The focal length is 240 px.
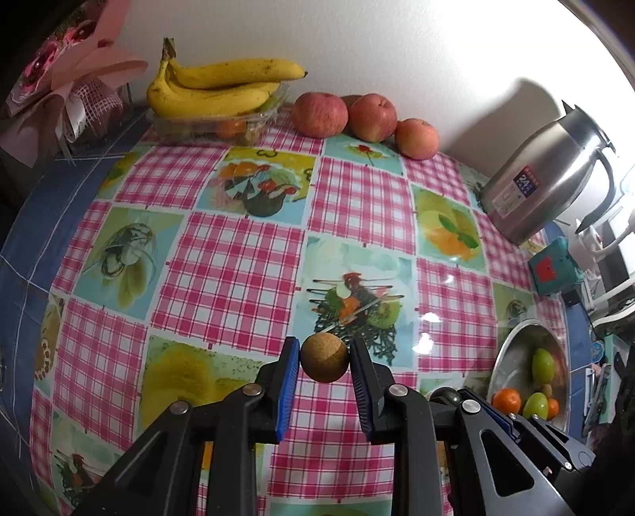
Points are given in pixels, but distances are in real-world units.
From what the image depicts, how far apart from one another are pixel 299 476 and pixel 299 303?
0.154 metres

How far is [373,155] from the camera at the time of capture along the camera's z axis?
0.319 meters

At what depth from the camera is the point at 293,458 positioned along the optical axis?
0.519 ft

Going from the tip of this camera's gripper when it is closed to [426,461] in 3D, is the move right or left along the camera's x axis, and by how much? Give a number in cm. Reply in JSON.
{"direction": "right", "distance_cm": 2.8}

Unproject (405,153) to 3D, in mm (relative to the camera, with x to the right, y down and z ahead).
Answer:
(131, -199, 332)

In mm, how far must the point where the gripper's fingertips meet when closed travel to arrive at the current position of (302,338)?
74

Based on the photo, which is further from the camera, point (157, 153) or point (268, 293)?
point (157, 153)

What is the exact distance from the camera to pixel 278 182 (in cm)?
25.8

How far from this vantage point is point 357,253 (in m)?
0.244

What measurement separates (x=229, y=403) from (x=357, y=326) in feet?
0.512

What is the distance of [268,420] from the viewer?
0.234 feet

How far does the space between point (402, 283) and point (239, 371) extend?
17.5 cm

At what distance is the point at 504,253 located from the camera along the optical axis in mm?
303

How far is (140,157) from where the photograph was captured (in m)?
0.240

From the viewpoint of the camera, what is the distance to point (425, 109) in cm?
30.8

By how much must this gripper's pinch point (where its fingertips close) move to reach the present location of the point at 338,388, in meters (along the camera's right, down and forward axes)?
(0.014, 0.056, 0.059)

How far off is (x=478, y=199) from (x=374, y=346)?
13.00 inches

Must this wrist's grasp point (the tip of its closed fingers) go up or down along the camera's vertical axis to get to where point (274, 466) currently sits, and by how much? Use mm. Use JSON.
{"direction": "down", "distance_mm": 116}

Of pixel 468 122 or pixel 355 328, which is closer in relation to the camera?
pixel 355 328

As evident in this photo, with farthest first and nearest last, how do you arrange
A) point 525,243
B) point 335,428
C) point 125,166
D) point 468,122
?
point 525,243
point 468,122
point 125,166
point 335,428

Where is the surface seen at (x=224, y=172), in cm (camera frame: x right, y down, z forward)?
(-11.5, -12.6, 25.0)

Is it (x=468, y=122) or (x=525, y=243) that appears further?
(x=525, y=243)

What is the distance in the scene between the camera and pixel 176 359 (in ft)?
0.557

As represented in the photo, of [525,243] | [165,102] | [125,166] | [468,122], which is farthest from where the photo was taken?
[525,243]

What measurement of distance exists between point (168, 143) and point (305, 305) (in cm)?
30.1

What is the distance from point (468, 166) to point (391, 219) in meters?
0.285

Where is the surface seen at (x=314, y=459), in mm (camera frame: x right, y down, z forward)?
(-6, 148, 161)
